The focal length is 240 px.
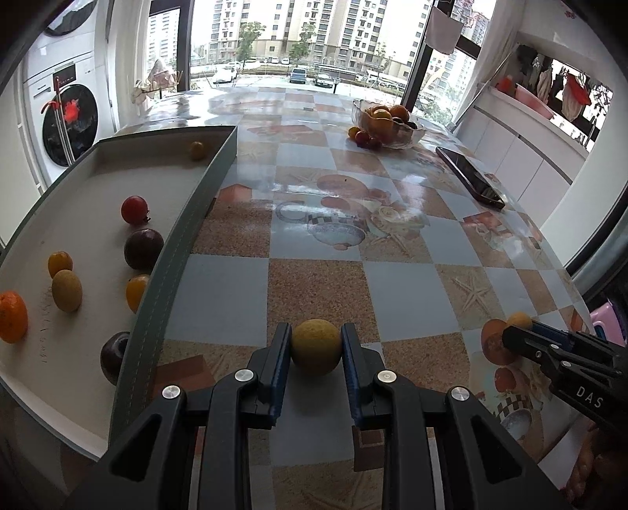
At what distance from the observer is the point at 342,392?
0.361 feet

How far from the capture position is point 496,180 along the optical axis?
366mm

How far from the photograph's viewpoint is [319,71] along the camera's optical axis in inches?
81.38

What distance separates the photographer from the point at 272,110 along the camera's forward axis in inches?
14.17

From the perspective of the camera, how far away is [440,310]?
0.154m

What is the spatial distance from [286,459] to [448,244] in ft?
0.689

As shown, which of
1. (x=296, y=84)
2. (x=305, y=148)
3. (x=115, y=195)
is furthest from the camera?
(x=296, y=84)

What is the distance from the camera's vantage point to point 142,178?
0.622 ft

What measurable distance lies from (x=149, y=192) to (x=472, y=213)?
358 millimetres

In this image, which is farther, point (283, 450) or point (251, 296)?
point (251, 296)

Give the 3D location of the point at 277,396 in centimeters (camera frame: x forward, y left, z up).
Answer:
(7.4, 1.3, -4.4)

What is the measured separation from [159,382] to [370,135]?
36.4cm

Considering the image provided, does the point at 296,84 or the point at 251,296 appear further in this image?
the point at 296,84

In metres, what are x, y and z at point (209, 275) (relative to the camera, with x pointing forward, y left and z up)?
(0.141, 0.067, -0.005)

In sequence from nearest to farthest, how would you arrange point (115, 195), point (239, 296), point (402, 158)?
point (239, 296), point (115, 195), point (402, 158)

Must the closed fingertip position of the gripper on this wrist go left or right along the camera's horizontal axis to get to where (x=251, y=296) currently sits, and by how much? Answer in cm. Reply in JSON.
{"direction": "left", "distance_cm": 3.8}

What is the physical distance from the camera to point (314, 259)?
163mm

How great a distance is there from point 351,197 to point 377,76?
8.575 ft

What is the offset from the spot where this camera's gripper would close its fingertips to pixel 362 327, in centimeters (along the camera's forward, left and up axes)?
(0.6, -2.7, 0.0)

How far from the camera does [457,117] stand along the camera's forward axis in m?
1.389

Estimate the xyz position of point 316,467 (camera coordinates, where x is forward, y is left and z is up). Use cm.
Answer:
(8.3, 0.0, -9.1)

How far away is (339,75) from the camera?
6.822 ft

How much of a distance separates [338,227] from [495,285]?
0.158 meters

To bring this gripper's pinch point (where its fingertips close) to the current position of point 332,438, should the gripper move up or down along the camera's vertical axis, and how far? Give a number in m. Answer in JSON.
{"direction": "down", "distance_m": 0.045}

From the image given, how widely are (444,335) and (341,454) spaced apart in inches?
3.95

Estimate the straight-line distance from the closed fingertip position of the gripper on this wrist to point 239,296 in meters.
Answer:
0.048
